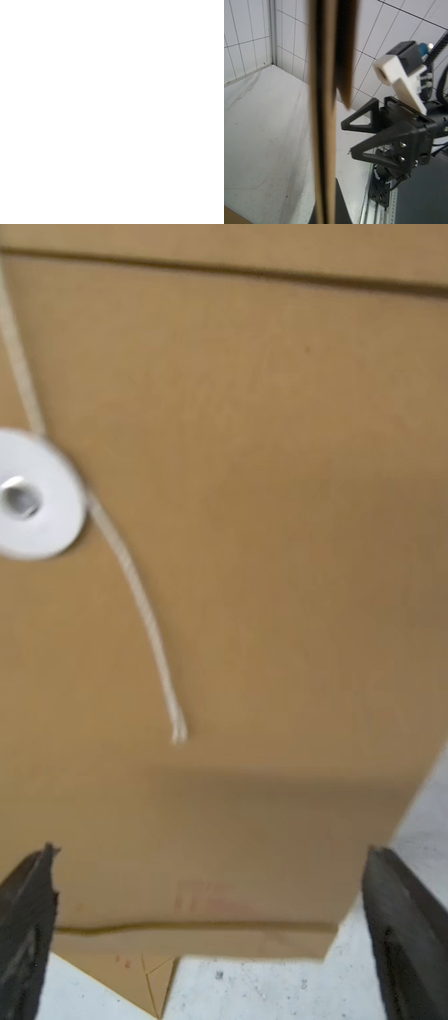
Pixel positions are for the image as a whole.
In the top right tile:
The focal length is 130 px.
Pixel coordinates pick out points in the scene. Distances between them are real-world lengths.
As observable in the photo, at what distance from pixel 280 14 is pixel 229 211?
29.19 inches

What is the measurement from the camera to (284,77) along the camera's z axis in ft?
2.238

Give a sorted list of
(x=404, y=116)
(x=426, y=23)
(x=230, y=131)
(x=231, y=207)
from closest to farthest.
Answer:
(x=404, y=116)
(x=231, y=207)
(x=230, y=131)
(x=426, y=23)

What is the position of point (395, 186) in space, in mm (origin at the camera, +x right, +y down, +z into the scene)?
(210, 249, 465)

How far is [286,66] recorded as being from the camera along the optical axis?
75.0 centimetres

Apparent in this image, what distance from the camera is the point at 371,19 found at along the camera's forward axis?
0.487 metres

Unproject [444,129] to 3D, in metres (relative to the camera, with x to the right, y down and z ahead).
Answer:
(0.151, 0.023, 0.191)

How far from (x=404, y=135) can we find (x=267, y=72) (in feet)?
2.352

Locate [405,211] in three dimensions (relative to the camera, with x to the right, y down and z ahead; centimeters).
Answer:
(23.0, 31.4, 44.4)

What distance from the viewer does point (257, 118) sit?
47.0cm

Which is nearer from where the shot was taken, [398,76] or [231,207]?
[398,76]

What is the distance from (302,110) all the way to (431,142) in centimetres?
49.4

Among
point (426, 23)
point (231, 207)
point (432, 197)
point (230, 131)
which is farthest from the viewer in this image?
point (432, 197)

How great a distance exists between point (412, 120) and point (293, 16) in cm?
66.3

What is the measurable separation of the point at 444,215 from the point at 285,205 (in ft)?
1.821

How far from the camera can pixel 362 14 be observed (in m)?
0.487

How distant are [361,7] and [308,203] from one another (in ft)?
2.117

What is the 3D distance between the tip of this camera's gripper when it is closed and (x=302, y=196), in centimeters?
33.8

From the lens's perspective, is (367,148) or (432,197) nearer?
(367,148)

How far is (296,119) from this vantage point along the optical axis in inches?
20.95

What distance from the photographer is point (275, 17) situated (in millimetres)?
605

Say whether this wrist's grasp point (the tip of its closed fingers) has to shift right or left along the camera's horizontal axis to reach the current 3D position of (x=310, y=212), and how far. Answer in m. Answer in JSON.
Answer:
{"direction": "left", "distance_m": 0.066}

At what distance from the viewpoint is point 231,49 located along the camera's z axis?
1.647 ft

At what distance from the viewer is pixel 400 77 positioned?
0.158 m

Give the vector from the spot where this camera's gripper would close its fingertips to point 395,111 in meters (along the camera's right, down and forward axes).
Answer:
(0.094, -0.051, 0.097)

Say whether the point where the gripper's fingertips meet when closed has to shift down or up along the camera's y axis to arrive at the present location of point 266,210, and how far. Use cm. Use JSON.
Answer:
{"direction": "down", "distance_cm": 19.3}

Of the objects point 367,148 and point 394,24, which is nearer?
point 367,148
